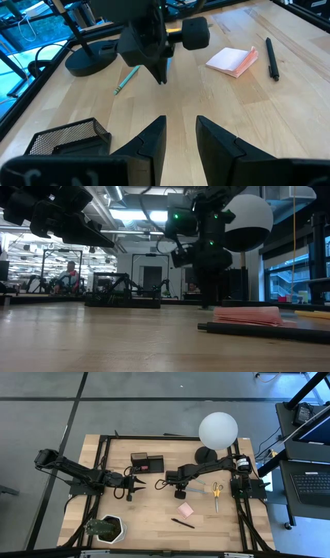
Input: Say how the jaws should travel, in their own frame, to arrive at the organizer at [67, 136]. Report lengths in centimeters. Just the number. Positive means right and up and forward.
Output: (-17.9, -10.9, 14.4)
